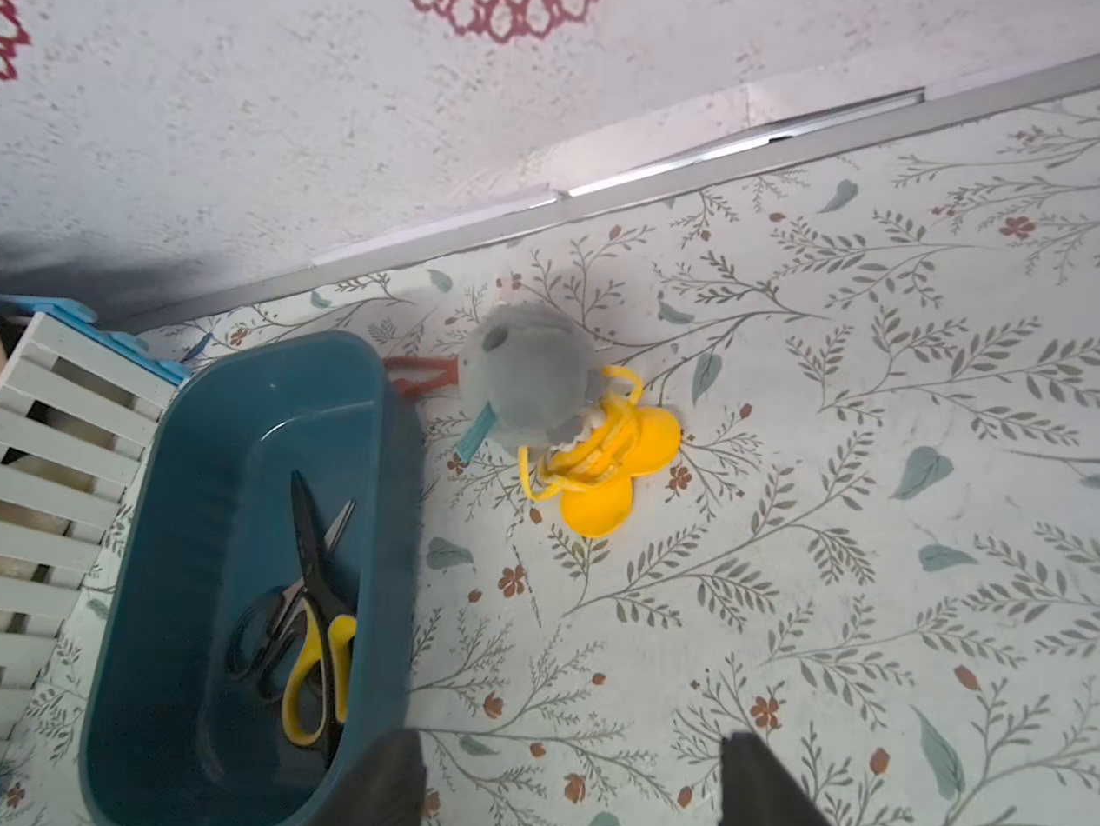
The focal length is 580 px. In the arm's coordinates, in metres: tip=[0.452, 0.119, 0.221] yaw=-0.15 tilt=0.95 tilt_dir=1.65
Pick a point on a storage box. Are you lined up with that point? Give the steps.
Storage box: pixel (162, 557)
Where the gripper would land, going straight down: (701, 752)
Offset right in the image ≈ -0.306 m
Offset up in the image ≈ 0.093 m
Image right, in the arm's axes = (cos(yaw), sin(yaw)) = (cos(-0.15), sin(-0.15)) = (0.989, -0.149)
Image up, in the arm's axes = (-sin(yaw), cos(yaw)) = (0.149, 0.989)
Move = offset right · image right + offset up · image up = -0.306 · (0.989, -0.149) + 0.093 · (0.149, 0.989) = (-0.289, 0.138) m
Target = tip + move = (0.452, 0.119) + (-0.289, 0.138) = (0.163, 0.257) m
Distance to move = √((-0.289)² + 0.138²) = 0.320 m
Lined up (within 0.02 m)? 0.320 ≥ 0.02, so no
